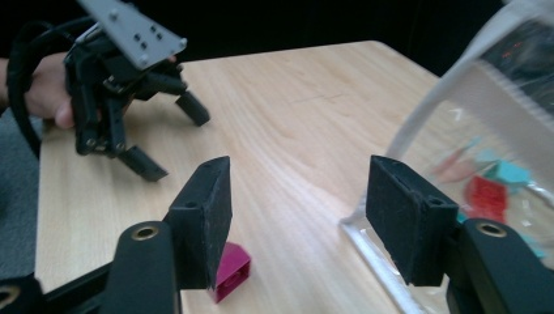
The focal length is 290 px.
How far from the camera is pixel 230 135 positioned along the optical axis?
1.111ft

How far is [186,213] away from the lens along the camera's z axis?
69 millimetres

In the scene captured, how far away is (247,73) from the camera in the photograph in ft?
1.466

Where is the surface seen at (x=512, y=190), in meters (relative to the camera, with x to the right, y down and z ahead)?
(0.248, 0.035, 0.296)

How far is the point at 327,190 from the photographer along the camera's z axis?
294 mm

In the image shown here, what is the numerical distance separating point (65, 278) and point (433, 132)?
0.425 m

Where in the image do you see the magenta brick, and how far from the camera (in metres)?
[228, 270], 0.192 metres

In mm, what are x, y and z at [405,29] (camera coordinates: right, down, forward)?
(673, -665, 1472)

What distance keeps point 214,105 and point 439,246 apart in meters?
0.344

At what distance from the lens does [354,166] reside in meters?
0.324

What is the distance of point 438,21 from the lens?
137.3 cm

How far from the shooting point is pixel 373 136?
1.208 feet

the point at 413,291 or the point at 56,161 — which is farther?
the point at 56,161

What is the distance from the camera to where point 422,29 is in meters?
1.430

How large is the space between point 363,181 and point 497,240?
253 mm

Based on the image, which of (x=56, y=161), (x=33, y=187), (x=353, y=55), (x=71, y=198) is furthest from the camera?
(x=33, y=187)

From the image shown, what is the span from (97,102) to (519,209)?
43.1cm

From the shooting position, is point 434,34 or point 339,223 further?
point 434,34
